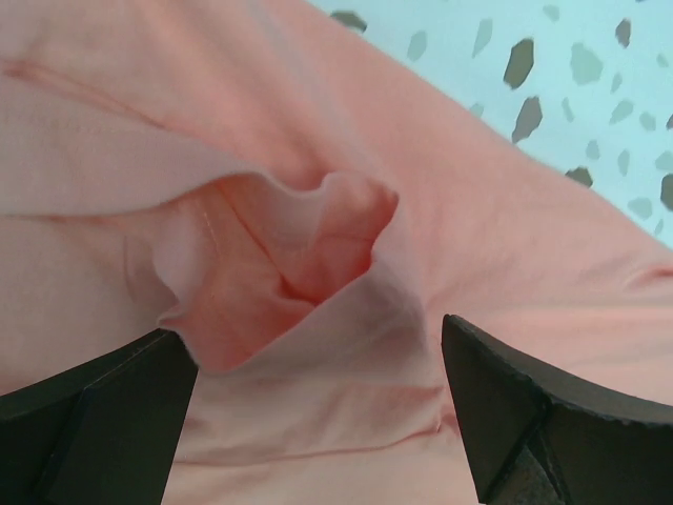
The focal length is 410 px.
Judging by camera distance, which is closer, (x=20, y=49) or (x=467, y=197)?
(x=20, y=49)

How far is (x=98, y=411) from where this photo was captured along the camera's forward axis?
8.4 centimetres

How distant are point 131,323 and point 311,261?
70 millimetres

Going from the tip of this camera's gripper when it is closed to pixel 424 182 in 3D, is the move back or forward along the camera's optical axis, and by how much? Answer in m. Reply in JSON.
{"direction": "forward", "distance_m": 0.020}

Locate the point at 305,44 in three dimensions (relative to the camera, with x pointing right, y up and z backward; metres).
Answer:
(-0.013, 0.075, -0.145)

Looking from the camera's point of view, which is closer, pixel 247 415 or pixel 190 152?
pixel 190 152

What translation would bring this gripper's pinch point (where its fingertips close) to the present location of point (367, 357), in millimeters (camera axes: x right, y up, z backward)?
(18, -16, -15)

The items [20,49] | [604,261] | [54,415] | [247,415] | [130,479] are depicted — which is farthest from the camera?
[604,261]

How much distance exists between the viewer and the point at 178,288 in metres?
0.143

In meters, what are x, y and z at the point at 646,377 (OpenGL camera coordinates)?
(0.173, -0.069, -0.231)

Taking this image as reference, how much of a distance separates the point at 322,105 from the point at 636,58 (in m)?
0.146

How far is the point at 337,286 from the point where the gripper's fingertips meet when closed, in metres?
0.016

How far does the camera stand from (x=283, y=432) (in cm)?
17.1

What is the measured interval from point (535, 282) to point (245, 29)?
0.538ft

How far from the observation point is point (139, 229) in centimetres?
14.2

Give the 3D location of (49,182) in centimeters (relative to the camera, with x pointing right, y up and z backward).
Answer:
(-9.4, 2.3, -12.9)

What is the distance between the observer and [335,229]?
15.5 cm

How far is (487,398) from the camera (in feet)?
0.341

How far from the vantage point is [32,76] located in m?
0.126

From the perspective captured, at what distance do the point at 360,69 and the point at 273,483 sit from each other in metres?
0.177

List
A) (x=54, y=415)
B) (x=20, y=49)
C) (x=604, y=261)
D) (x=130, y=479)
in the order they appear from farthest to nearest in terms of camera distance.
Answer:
(x=604, y=261)
(x=20, y=49)
(x=130, y=479)
(x=54, y=415)

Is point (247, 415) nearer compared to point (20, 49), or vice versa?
point (20, 49)

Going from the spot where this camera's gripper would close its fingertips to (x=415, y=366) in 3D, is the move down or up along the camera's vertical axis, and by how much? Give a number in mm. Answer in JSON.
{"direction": "down", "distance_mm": 22}

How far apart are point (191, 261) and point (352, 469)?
12.1 centimetres

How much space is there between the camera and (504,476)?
3.68 inches

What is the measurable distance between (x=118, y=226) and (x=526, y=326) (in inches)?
7.20

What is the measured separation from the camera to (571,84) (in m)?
0.176
